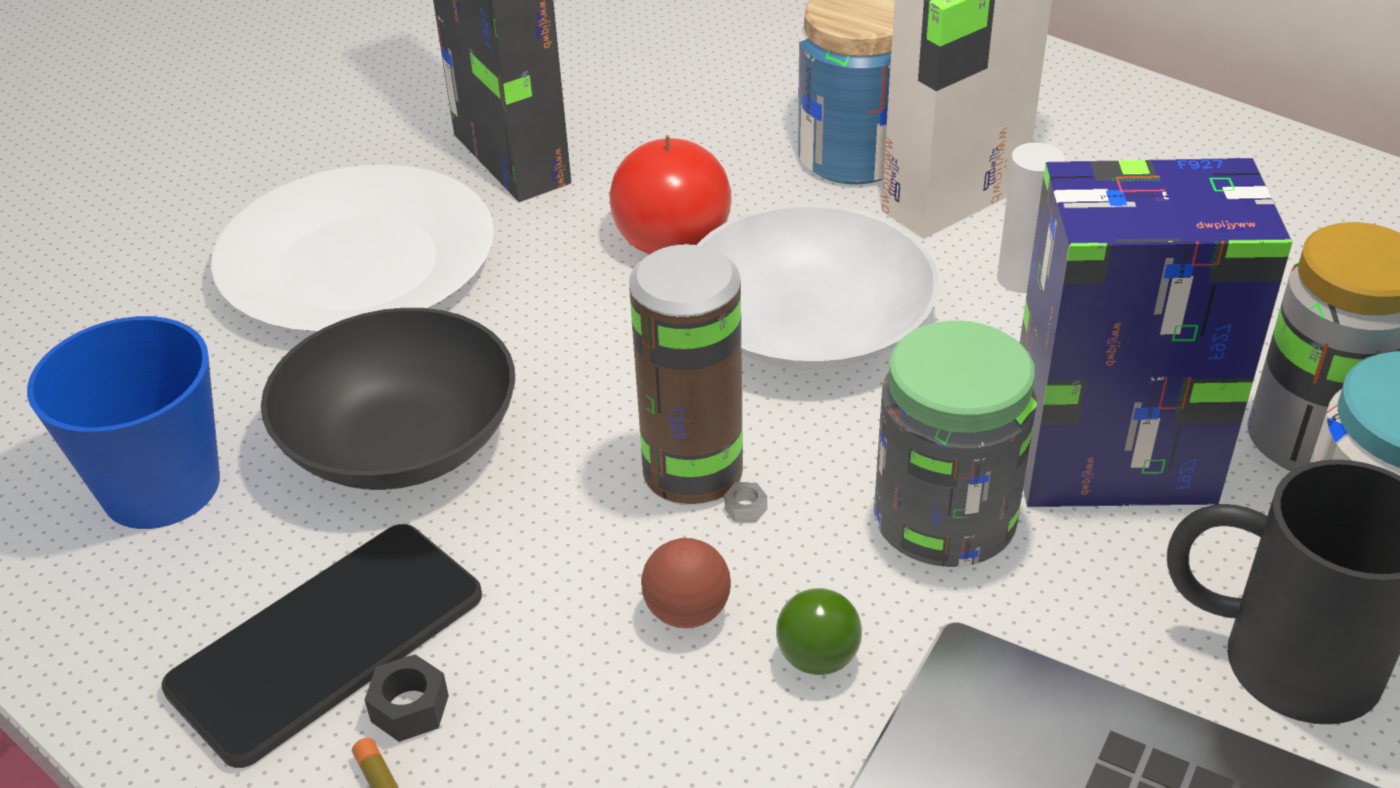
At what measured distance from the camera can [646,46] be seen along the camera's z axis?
3.799 ft

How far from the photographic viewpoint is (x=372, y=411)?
85.4cm

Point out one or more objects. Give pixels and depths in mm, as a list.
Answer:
- ball (819, 631): 689 mm
- cup (125, 387): 814 mm

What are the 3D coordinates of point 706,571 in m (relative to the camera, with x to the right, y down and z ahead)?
(0.003, 0.082, 0.714)

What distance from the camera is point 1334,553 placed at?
707 millimetres

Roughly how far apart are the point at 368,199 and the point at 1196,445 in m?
0.541

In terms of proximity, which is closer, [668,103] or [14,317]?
[14,317]

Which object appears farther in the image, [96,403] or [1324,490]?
[96,403]

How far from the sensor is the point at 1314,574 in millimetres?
635

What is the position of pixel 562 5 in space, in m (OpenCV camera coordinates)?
(-0.108, -0.305, 1.210)

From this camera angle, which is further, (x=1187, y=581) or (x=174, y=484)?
(x=174, y=484)

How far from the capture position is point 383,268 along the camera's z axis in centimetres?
95.3

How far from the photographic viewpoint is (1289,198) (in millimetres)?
988

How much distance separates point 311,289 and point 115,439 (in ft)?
0.727

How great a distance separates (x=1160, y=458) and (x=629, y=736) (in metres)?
0.297

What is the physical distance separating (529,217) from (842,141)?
0.207m

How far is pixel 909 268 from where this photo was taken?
91.0 cm

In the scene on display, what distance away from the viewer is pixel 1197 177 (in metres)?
0.715
